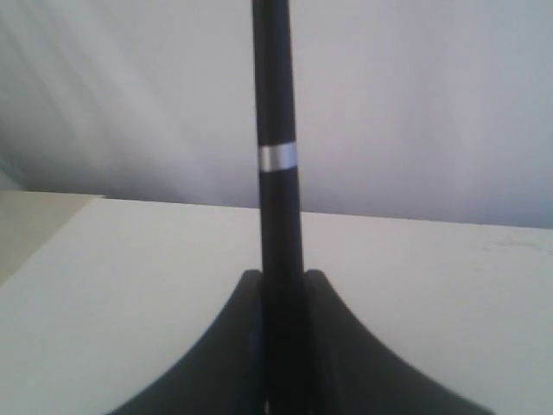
d_depth(point (338,125), point (525,84)) (inches) = 5.9
front-most of point (475,385), point (428,52) = point (475,385)
point (479,25) camera distance (inches) = 16.9
farther from camera (point (511,232) vs point (60,82)) = point (60,82)
